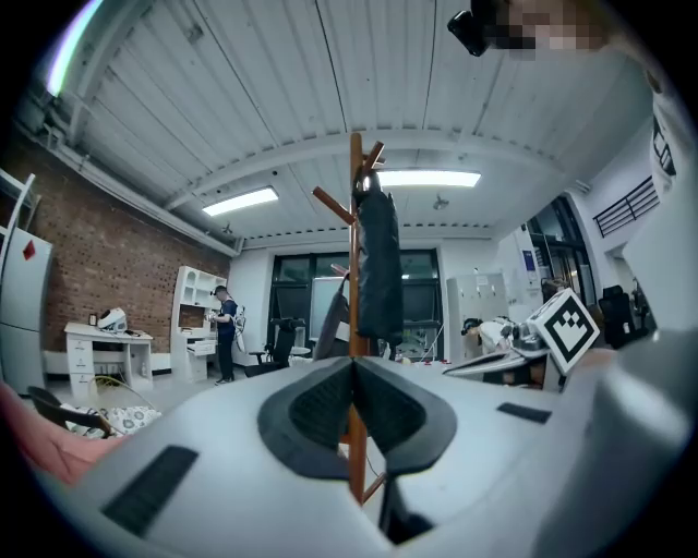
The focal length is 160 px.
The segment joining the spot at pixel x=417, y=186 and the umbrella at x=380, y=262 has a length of 7.0 ft.
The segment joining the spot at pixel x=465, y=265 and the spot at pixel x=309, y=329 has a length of 9.8 ft.
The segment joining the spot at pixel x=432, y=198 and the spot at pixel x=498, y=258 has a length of 6.1 ft.
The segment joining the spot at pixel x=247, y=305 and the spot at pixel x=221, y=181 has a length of 7.0 ft.
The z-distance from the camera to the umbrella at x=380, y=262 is 0.7 ft.
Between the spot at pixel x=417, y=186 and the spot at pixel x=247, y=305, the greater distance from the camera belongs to the spot at pixel x=247, y=305.
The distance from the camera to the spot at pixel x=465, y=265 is 8.3 ft.
